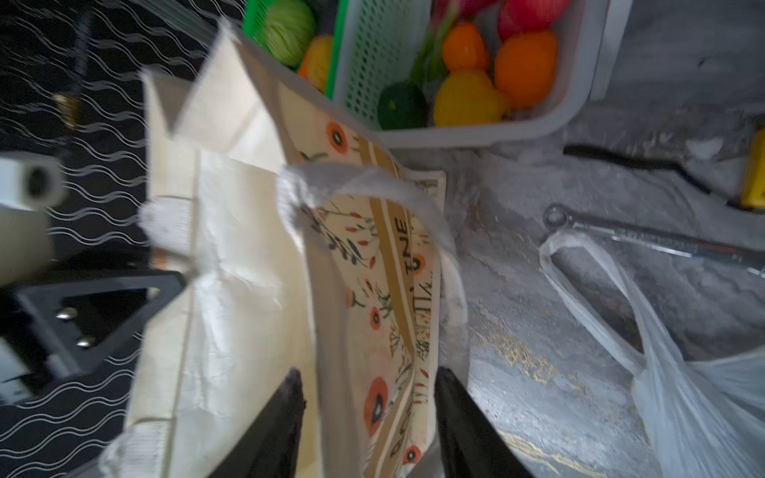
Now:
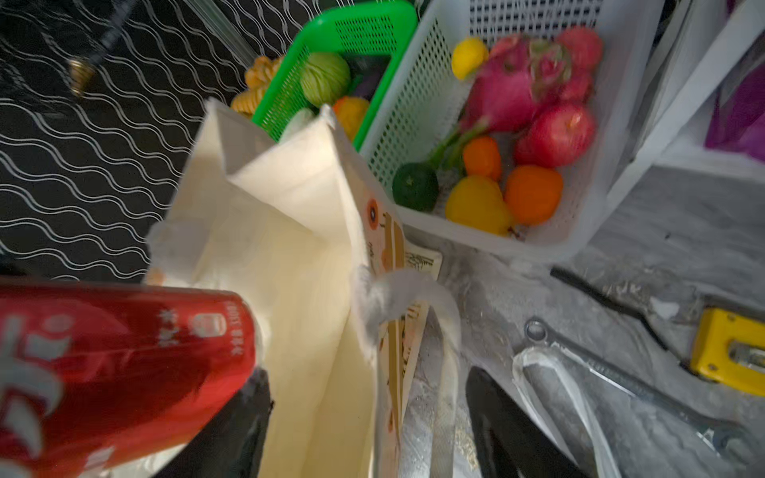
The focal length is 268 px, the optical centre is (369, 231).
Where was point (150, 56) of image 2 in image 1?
[125, 71]
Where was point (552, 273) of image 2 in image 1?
[566, 151]
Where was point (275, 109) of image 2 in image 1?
hidden
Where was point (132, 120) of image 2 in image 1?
[131, 139]
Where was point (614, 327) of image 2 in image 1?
[645, 187]
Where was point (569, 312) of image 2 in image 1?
[590, 187]
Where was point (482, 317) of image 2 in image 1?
[498, 221]
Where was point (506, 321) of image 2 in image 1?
[523, 217]
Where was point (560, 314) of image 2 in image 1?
[581, 193]
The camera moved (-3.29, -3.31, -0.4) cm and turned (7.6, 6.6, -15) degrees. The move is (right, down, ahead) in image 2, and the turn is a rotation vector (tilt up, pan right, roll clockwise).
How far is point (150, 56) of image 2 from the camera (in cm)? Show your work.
Same point in image 1: (125, 71)
Lens distortion: small, but non-square pixels can throw off triangulation
Estimated depth ≈ 55.9 cm
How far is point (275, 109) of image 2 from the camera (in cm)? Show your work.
Same point in image 1: hidden, so can't triangulate
Estimated depth ≈ 53.1 cm
